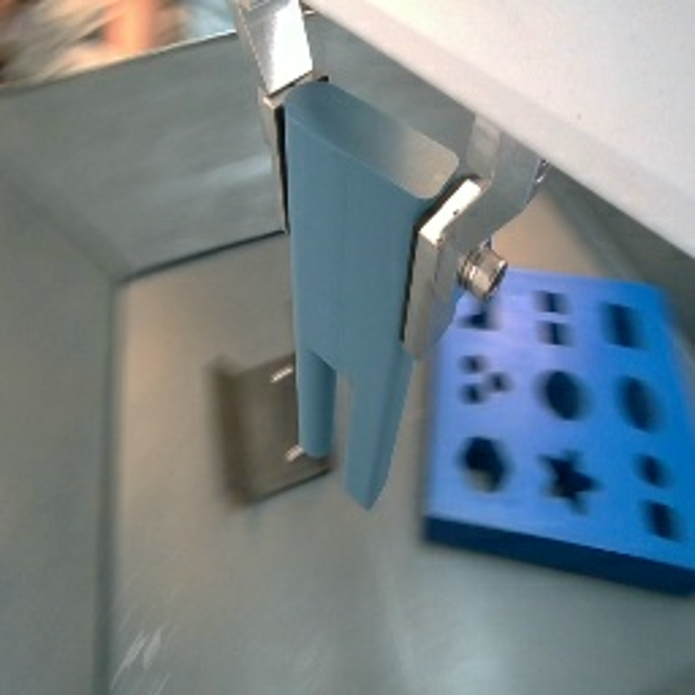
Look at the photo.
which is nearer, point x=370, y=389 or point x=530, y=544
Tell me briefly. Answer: Of the two, point x=370, y=389 and point x=530, y=544, the one nearest the camera is point x=370, y=389.
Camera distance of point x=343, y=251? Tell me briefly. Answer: Seen from the camera, point x=343, y=251 lies at a depth of 132 mm.
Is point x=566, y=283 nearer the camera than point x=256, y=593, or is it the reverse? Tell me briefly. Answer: For point x=566, y=283 versus point x=256, y=593, closer to the camera is point x=256, y=593.
